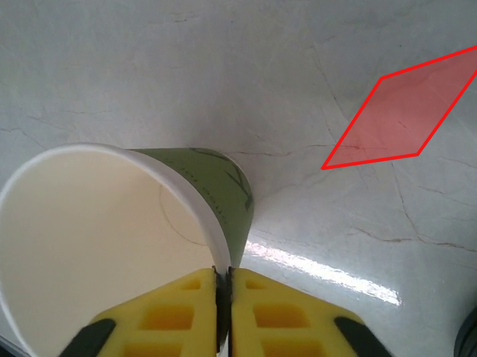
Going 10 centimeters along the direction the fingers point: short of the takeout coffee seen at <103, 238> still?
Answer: No.
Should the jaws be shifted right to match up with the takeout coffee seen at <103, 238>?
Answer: No.
